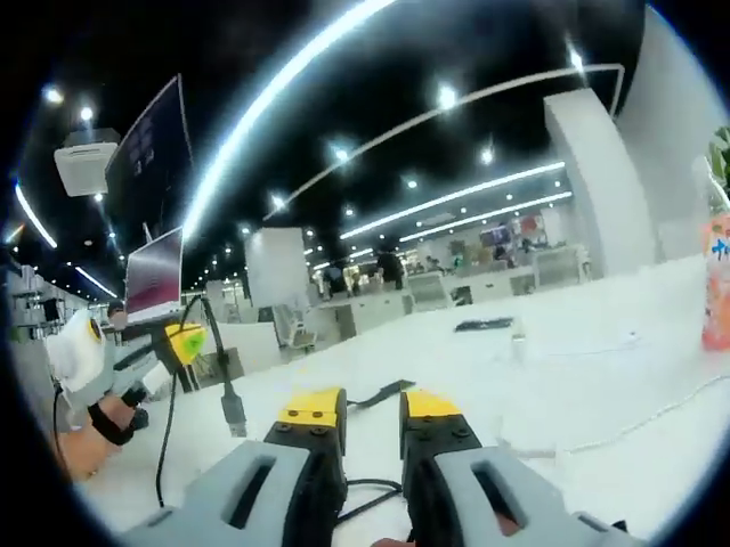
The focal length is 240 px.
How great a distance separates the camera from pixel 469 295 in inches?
84.93

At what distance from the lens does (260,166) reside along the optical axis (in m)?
2.825

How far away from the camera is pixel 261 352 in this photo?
1756 mm

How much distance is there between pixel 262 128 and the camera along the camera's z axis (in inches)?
85.25

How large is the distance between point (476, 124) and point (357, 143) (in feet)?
5.416

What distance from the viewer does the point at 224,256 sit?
4.428m

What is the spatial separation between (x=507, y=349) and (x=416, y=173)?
13.259 feet

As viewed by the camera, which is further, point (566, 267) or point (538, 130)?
point (538, 130)

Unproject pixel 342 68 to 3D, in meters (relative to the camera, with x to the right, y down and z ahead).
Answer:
(-0.348, -1.936, 1.650)

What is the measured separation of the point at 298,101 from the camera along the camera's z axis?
1954 millimetres

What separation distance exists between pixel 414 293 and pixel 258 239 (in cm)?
330.6

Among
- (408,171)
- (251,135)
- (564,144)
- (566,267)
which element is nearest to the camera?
(566,267)

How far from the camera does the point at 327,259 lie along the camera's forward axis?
501.5 cm

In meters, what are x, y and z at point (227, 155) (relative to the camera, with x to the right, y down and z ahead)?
(-1.622, -1.265, 1.978)

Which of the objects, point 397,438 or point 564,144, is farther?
point 564,144

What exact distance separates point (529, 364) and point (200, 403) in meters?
0.525

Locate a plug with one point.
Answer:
[234, 417]

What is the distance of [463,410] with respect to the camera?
0.209 meters
